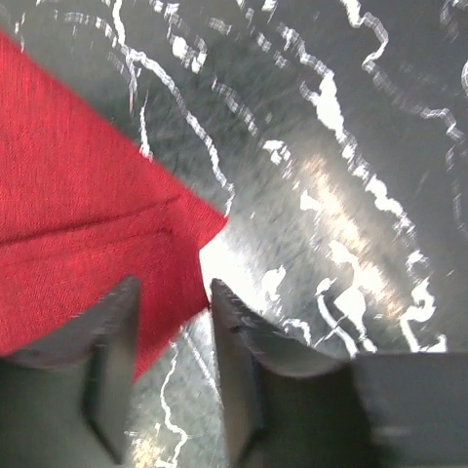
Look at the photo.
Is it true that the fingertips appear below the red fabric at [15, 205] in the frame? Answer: yes
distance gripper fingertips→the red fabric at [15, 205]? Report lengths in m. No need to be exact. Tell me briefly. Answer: approx 0.09 meters
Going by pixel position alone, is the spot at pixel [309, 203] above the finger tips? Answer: yes
